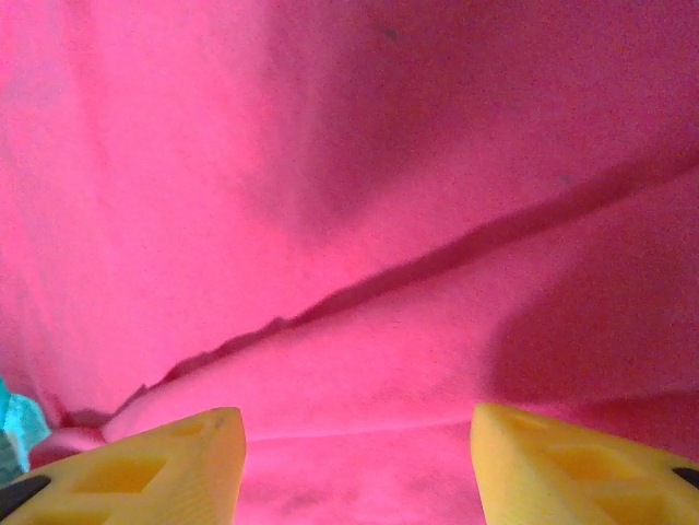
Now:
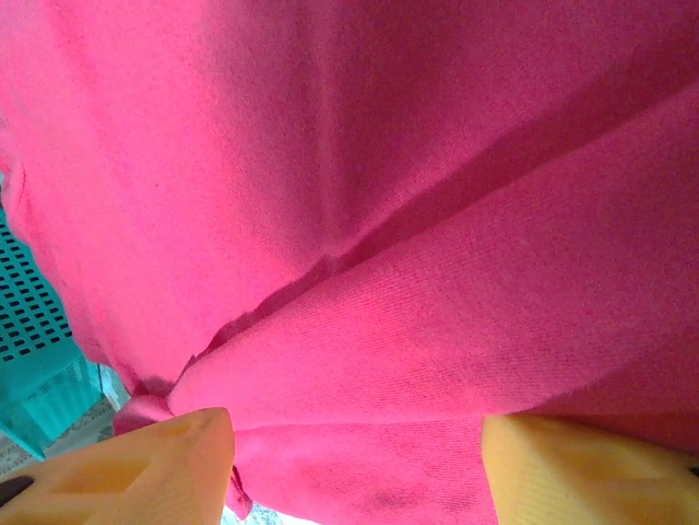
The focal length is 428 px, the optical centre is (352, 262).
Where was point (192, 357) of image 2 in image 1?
[142, 388]
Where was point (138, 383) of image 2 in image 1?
[65, 415]
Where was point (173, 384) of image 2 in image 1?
[109, 416]
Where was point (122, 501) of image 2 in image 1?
on the gripper
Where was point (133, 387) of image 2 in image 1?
[60, 418]
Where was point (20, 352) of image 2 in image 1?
out of view
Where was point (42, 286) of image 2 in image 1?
out of view
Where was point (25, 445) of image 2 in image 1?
out of view
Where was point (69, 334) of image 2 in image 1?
out of view
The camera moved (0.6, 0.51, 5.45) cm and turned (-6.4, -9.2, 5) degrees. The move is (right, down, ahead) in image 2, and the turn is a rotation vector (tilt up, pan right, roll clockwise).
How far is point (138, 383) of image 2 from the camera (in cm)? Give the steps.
Match in image 1: (65, 415)
Lens distortion: small
With the camera's turn undone = (65, 415) rotated by (6.4, 9.2, -5) degrees = (173, 371)
Parallax in x = 173 − 138 = 35 px
Pixels from centre = 173 − 352 = -179 px
Depth = (focal length × move right − pixels from centre × move ahead) ÷ parallax = (428 × 0.6 − (-179) × 5.45) ÷ 35 = (256.8 − (-975.55)) ÷ 35 = 1232.35 ÷ 35 = 35.2 cm
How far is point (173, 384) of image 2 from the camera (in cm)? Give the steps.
Match in image 1: (109, 416)
Lens distortion: small
With the camera's turn undone = (109, 416) rotated by (6.4, 9.2, -5) degrees = (210, 371)
Parallax in x = 210 − 173 = 37 px
Pixels from centre = 210 − 352 = -142 px
Depth = (focal length × move right − pixels from centre × move ahead) ÷ parallax = (428 × 0.6 − (-142) × 5.45) ÷ 37 = (256.8 − (-773.9)) ÷ 37 = 1030.7 ÷ 37 = 27.9 cm
